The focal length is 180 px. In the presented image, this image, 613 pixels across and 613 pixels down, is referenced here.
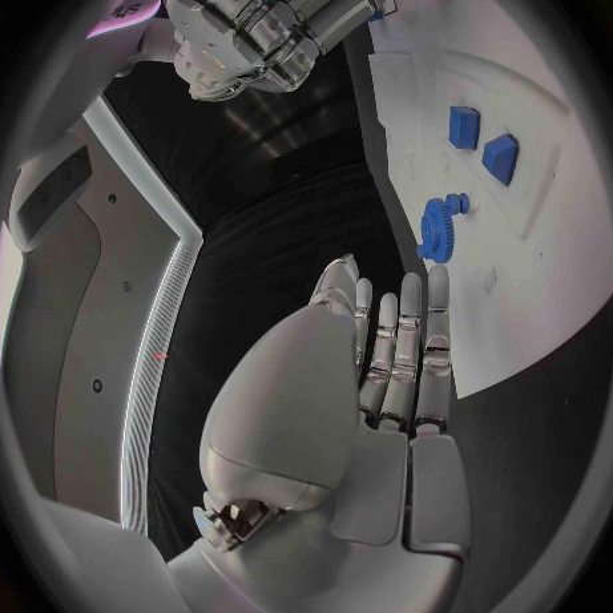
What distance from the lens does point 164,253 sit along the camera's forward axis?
1121mm

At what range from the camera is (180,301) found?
1266mm

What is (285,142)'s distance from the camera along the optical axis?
907 millimetres

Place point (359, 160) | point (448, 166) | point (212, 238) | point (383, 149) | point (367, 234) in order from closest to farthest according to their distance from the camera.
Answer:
point (448, 166) < point (383, 149) < point (367, 234) < point (359, 160) < point (212, 238)

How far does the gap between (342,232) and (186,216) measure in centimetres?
132.7

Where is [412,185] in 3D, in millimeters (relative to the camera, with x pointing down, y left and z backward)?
(-149, -161, -225)

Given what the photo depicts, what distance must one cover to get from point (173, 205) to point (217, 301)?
31.99 inches

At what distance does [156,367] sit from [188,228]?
3.086 ft

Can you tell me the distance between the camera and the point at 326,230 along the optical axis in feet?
2.758

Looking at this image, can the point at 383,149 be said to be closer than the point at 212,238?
Yes

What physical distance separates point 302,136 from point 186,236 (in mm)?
1127

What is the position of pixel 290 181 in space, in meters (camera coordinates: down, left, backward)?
(-0.672, 0.109, -1.110)

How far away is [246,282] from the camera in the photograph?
38.23 inches

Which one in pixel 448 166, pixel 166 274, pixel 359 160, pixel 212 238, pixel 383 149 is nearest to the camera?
pixel 448 166

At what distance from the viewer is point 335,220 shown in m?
0.839

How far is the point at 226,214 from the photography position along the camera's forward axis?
135.4 centimetres

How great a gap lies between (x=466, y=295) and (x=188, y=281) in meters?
1.668

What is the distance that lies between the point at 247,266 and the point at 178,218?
0.833 metres

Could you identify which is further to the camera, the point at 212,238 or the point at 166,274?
the point at 212,238

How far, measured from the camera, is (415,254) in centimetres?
30.2

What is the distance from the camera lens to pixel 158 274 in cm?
108.7

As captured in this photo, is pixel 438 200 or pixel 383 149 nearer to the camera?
pixel 438 200

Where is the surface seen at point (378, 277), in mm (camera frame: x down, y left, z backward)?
(-88, -269, -645)
